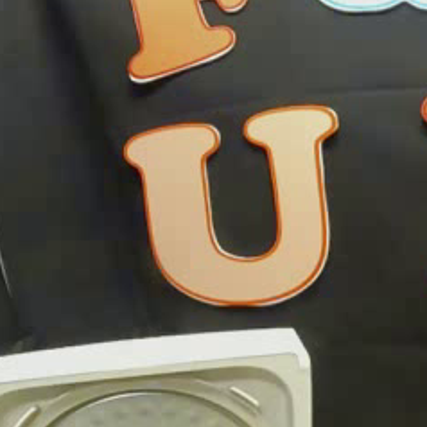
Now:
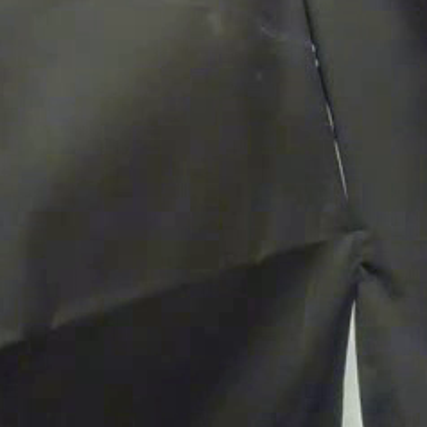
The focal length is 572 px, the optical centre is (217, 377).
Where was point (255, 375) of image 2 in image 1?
out of view
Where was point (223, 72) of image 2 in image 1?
out of view
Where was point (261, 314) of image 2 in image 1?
out of view
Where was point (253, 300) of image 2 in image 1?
out of view
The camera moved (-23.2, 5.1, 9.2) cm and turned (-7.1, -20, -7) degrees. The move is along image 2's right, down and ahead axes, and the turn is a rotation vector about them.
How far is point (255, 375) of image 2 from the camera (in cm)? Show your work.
Same point in image 1: out of view, so can't triangulate
Estimated depth ≈ 87.6 cm
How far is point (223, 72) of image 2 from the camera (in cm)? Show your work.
Same point in image 1: out of view, so can't triangulate
Estimated depth ≈ 68.5 cm
